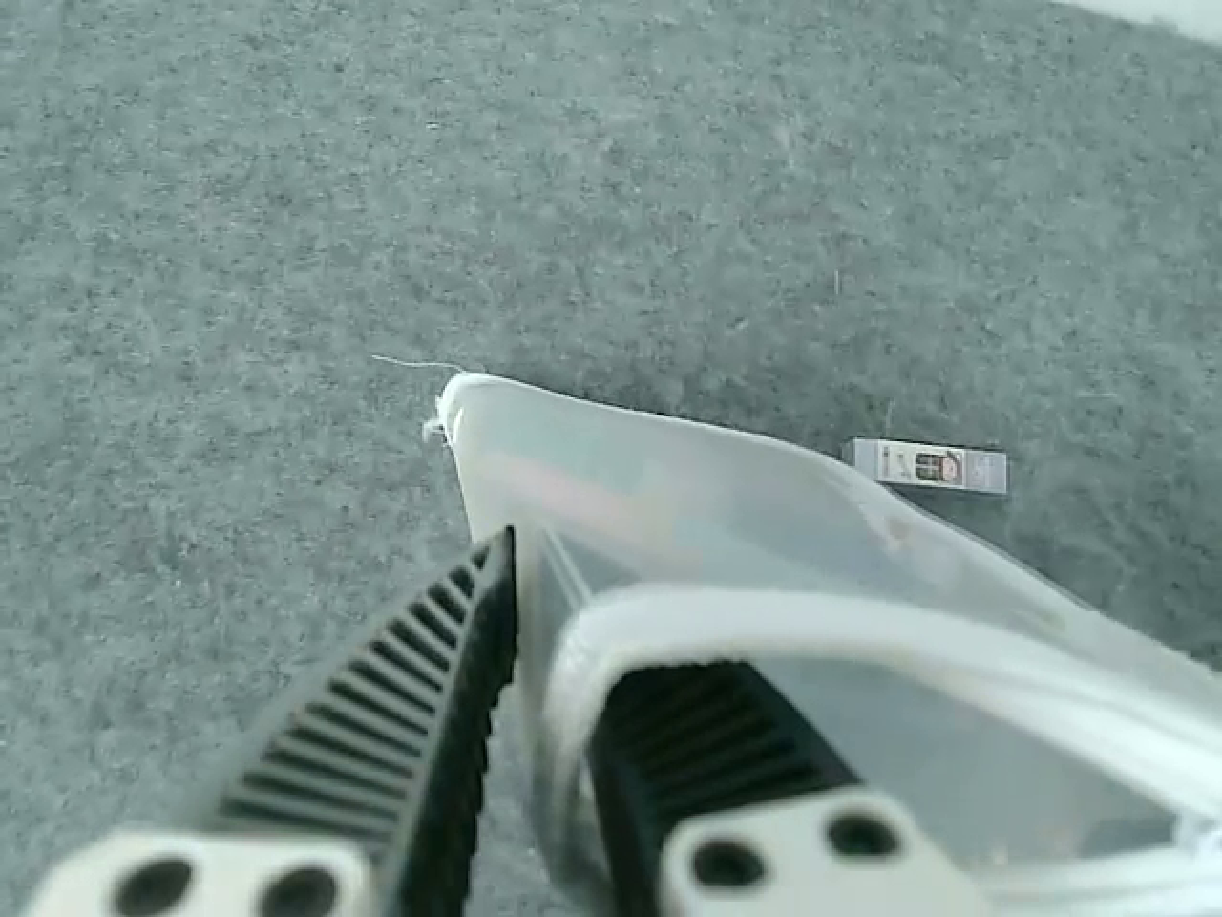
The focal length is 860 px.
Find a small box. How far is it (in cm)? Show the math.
Pixel: (884, 459)
Opposite edges: (842, 457), (1007, 473)
Size in pixels = √((1007 − 842)² + (473 − 457)²) = 166 px
Real size ≈ 7.0 cm
Distance = focal length × real size / size in pixels = 860 × 7.0 / 166 = 36.3 cm
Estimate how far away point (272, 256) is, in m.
0.367
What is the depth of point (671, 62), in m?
0.408
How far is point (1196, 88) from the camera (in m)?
0.424
